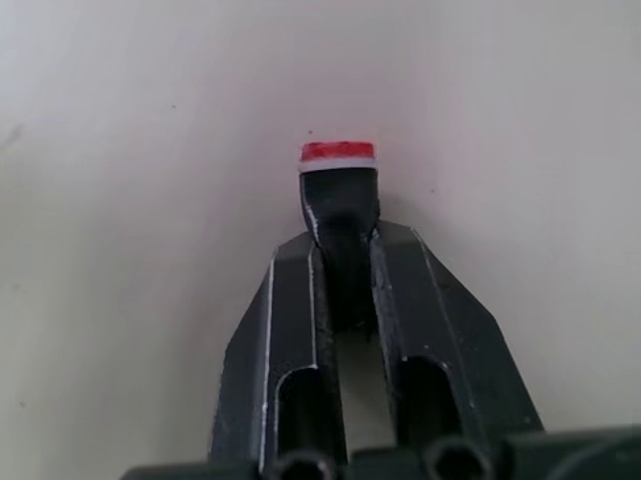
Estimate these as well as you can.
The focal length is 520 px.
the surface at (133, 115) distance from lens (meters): 0.118
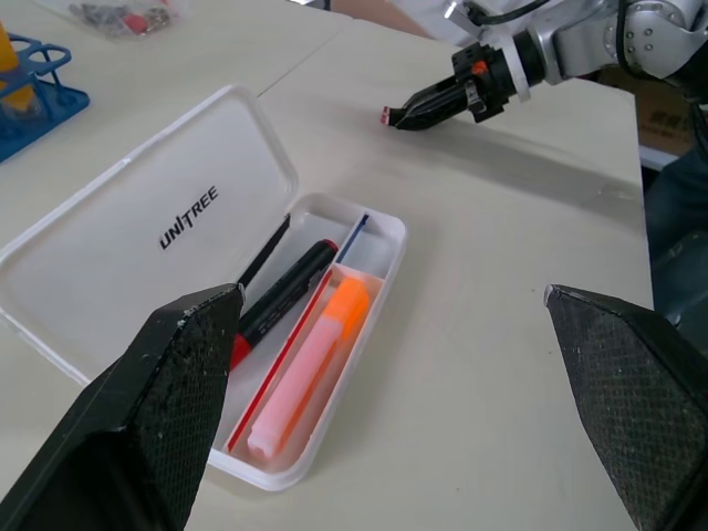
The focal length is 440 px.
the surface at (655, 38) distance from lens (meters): 0.316
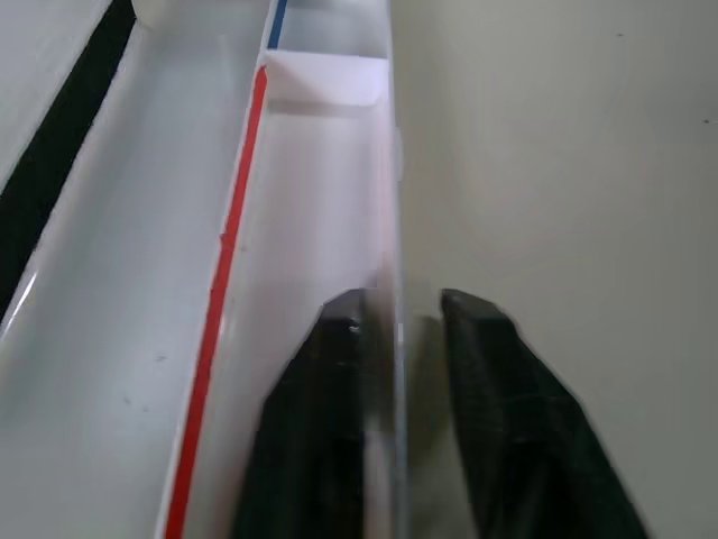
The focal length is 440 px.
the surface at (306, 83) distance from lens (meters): 0.129
